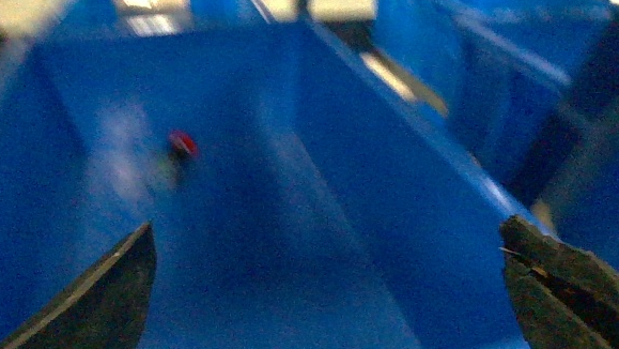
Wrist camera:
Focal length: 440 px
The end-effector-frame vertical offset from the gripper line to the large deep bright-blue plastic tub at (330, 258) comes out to 0.257 m down.
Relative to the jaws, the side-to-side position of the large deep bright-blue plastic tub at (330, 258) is 0.038 m right.
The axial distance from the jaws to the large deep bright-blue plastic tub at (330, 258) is 0.256 m.
